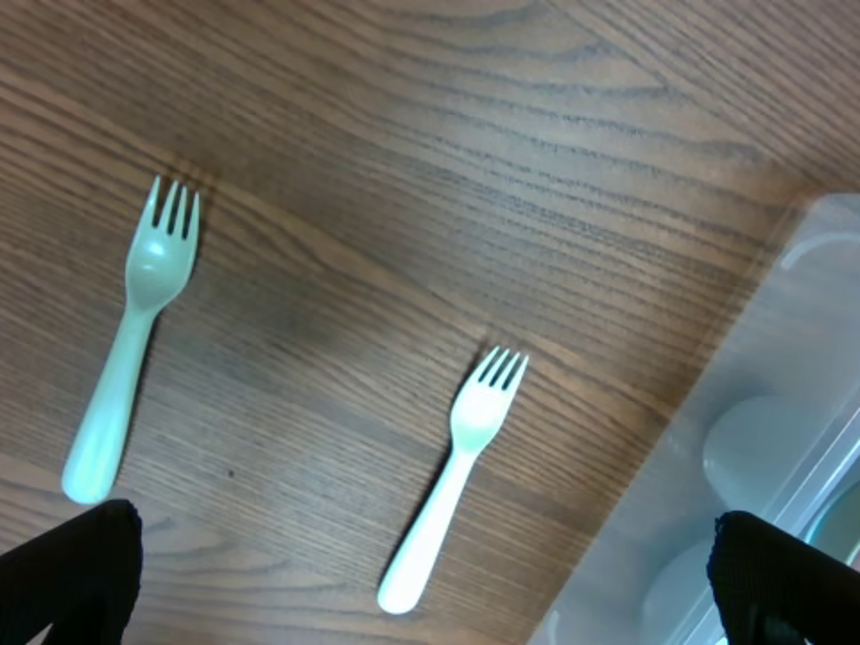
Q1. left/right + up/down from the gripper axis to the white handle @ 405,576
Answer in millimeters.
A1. 12 left / 175 down

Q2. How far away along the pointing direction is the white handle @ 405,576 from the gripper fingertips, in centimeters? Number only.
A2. 14.0

